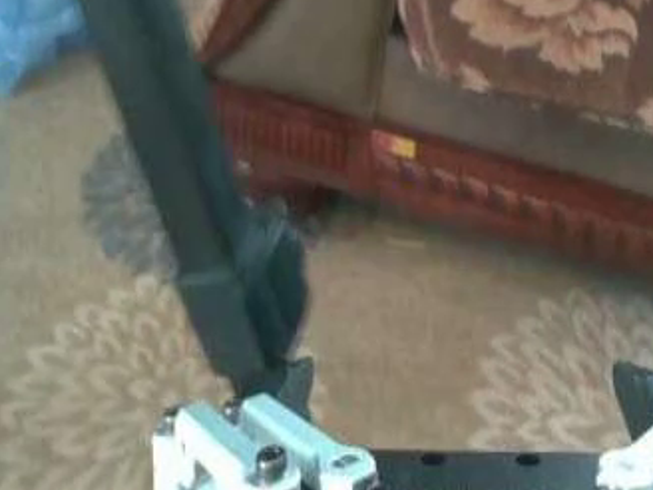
Which is farther away in this picture, pixel column 120, row 443 or pixel column 331, row 463? Tell me briefly. Probably pixel column 120, row 443.
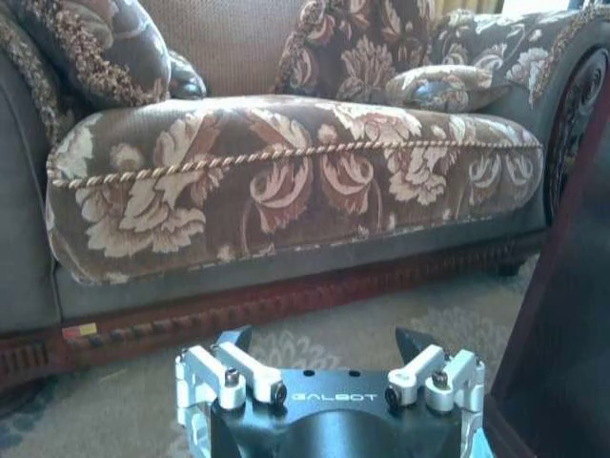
Which is farther away in this picture, pixel column 367, row 41 or pixel column 76, row 267? Tell me briefly. Probably pixel column 367, row 41.
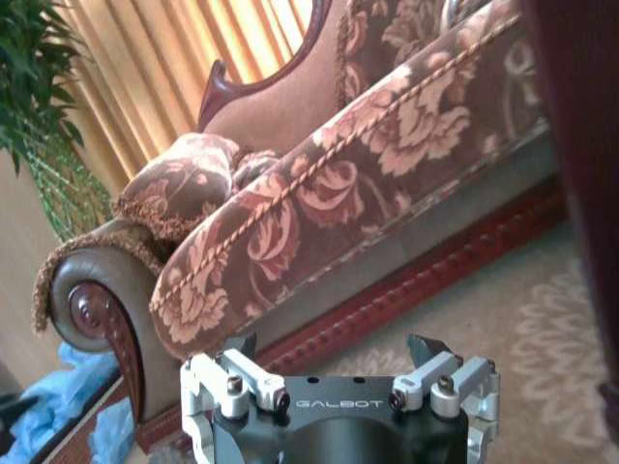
Which is farther away in this picture, pixel column 107, row 135 or pixel column 323, row 148? Tell me briefly. Probably pixel column 107, row 135.
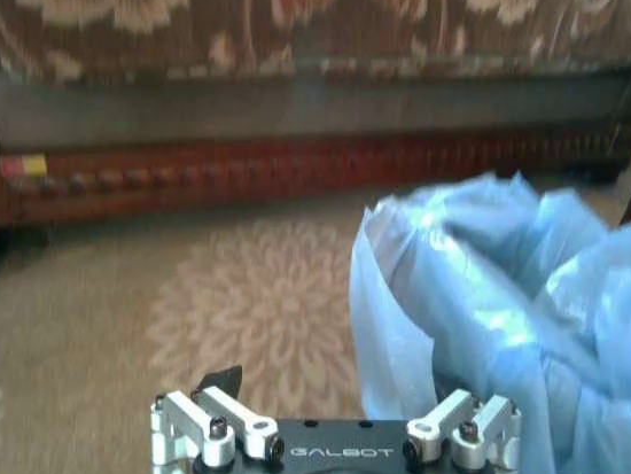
Which is farther away in this picture, pixel column 313, row 91 or pixel column 46, row 122? Tell me briefly. Probably pixel column 313, row 91.
